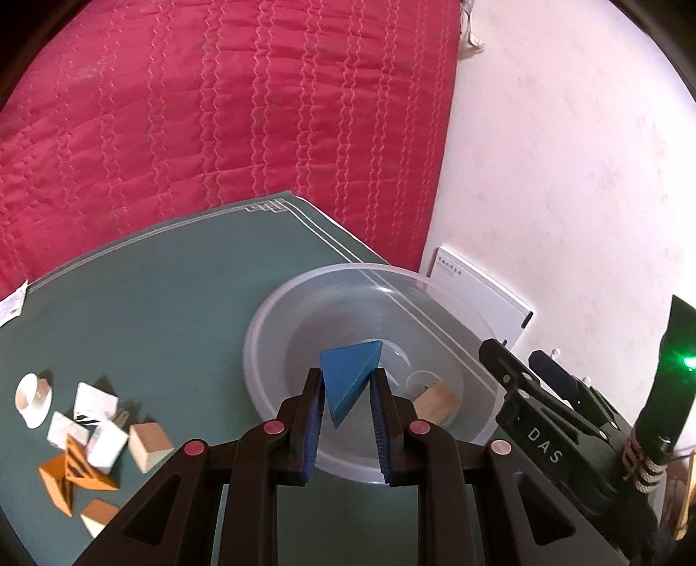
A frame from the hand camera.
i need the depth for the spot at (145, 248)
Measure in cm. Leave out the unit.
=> 34.2
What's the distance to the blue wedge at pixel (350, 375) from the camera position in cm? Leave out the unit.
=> 10.0
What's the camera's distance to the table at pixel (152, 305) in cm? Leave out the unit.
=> 25.8
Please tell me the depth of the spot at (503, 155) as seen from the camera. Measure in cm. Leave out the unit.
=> 58.1
